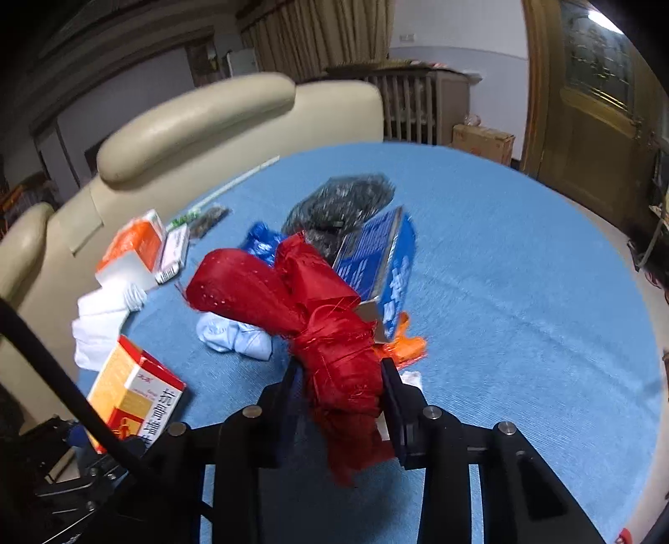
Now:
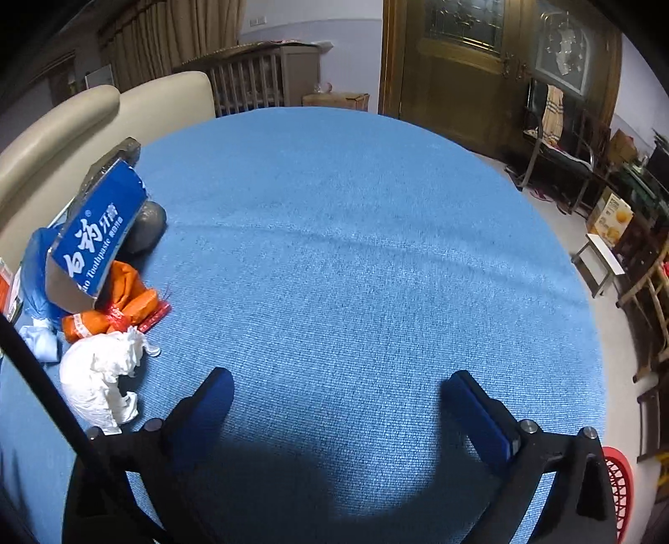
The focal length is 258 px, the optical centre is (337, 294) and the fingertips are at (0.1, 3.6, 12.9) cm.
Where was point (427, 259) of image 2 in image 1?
[588, 363]
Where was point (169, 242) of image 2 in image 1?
[411, 288]
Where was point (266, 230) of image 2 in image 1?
[496, 308]
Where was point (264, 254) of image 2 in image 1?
[497, 331]
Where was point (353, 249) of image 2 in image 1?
[552, 344]
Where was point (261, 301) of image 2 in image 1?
[498, 371]
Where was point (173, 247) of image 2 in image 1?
[416, 295]
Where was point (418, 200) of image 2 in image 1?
[589, 309]
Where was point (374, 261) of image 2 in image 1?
[562, 359]
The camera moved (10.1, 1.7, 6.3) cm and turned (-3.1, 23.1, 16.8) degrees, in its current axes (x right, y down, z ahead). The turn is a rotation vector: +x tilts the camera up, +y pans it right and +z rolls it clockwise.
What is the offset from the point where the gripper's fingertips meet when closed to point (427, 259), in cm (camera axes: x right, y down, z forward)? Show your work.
Same point in image 1: (588, 363)
Lens distortion: noticeable, but triangulation still works here
With the camera's turn undone = (588, 363) rotated by (3.1, -23.1, -16.8) degrees = (441, 290)
Disparity in y = 290 - 259 = 31 px
Pixels from centre = 290 - 294 = -4 px
Depth = (focal length * move down - pixels from centre * move ahead) / disparity = (258 * 1.7 - (-4) * 6.3) / 31 = (438.6 - (-25.2)) / 31 = 463.8 / 31 = 15.0 cm
Right of the camera: about 5.5 cm
Down from the camera: about -2.2 cm
Offset = (right, down, depth) - fingertips = (5.5, -2.2, 15.0) - (0.1, 3.6, 12.9) = (5.4, -5.8, 2.1) cm
Between the fingers? no
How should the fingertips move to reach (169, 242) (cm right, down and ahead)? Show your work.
Same point in image 1: (411, 288)
Lens distortion: too large to triangulate
Estimated depth: about 17.4 cm
Right of the camera: about -13.6 cm
Down from the camera: about -4.3 cm
Offset = (right, down, depth) - fingertips = (-13.6, -4.3, 17.4) - (0.1, 3.6, 12.9) = (-13.7, -7.9, 4.5) cm
Between the fingers? no
